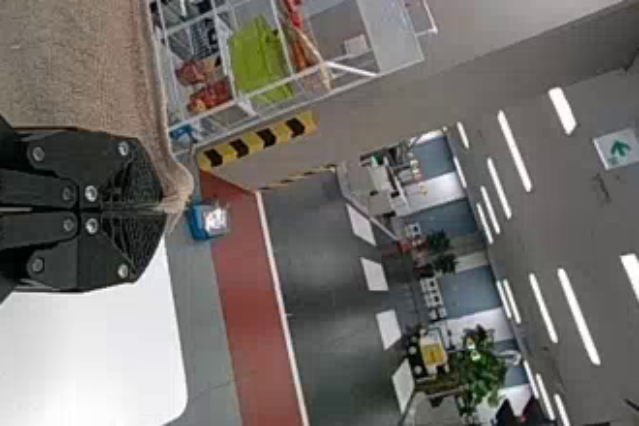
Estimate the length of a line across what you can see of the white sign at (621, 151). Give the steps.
Real size ≈ 22.8 cm
Opposite edges: (615, 131), (625, 165)
Apparent size = √((625 − 615)² + (165 − 131)²) = 35 px
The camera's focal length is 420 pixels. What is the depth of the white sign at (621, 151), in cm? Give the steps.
Depth = focal length × real size / apparent size = 420 × 22.8 / 35 = 273.6 cm
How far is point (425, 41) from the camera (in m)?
2.301
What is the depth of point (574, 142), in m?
3.894
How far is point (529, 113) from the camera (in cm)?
493.9
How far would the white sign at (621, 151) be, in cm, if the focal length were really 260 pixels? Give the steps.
Depth = focal length × real size / apparent size = 260 × 22.8 / 35 = 169.4 cm
